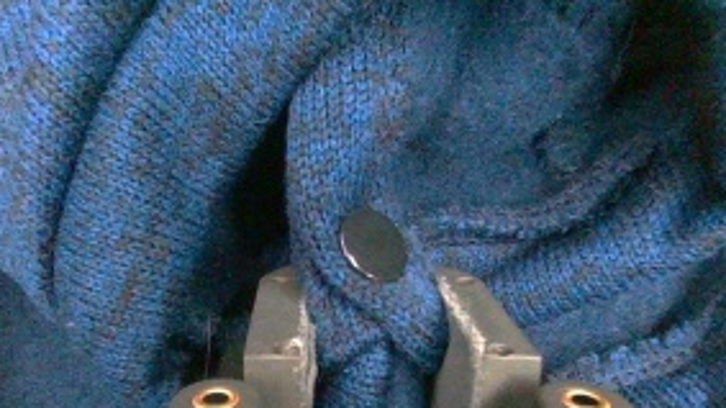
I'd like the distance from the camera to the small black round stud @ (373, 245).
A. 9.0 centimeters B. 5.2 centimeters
A
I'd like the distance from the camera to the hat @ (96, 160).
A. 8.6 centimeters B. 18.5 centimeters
A
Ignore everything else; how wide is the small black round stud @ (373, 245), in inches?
0.5 inches
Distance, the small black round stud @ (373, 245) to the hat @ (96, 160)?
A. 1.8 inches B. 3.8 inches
A
